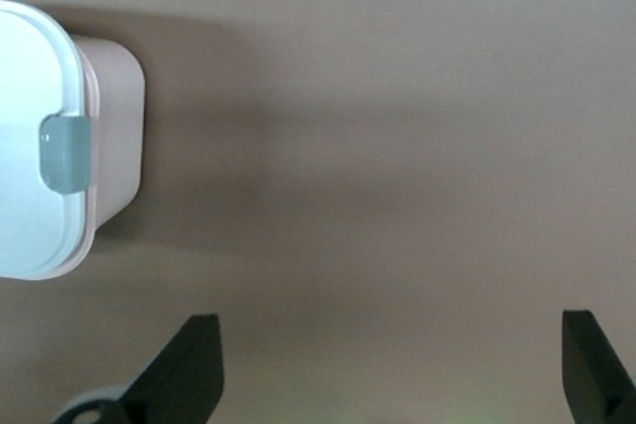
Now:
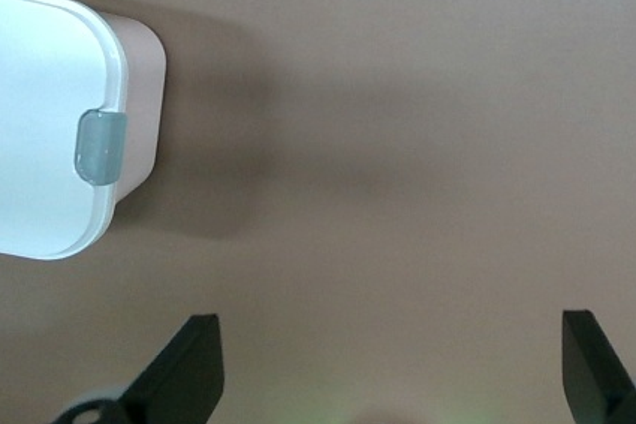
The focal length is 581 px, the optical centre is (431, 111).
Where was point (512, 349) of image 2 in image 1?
[514, 350]
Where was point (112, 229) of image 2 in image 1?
[101, 251]
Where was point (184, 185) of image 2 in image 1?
[172, 203]
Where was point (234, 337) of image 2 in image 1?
[232, 355]
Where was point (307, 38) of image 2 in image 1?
[284, 47]
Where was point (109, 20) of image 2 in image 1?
[82, 41]
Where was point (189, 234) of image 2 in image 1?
[180, 253]
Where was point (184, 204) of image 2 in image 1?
[174, 223]
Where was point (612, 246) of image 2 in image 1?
[608, 237]
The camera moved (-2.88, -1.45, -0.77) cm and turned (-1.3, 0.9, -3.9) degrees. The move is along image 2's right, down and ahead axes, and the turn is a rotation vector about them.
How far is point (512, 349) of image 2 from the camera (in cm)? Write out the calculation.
Same point in image 1: (514, 350)
Lens distortion: small
With the camera's turn undone = (514, 350) rotated by (1.3, -0.9, 3.9) degrees = (488, 339)
Disparity in x = 488 - 512 = -24 px
Pixels from centre = 488 - 431 = 57 px
Depth = (focal length * move right - pixels from centre * move ahead) / disparity = (581 * (-2.88) - 57 * (-0.77)) / (-24) = (-1673.28 - (-43.89)) / (-24) = -1629.39 / (-24) = 67.9 cm
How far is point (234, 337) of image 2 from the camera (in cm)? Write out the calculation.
Same point in image 1: (232, 355)
Lens distortion: small
With the camera's turn undone = (232, 355) rotated by (1.3, -0.9, 3.9) degrees = (208, 327)
Disparity in x = 208 - 234 = -26 px
Pixels from centre = 208 - 431 = -223 px
Depth = (focal length * move right - pixels from centre * move ahead) / disparity = (581 * (-2.88) - (-223) * (-0.77)) / (-26) = (-1673.28 - 171.71) / (-26) = -1844.99 / (-26) = 71.0 cm
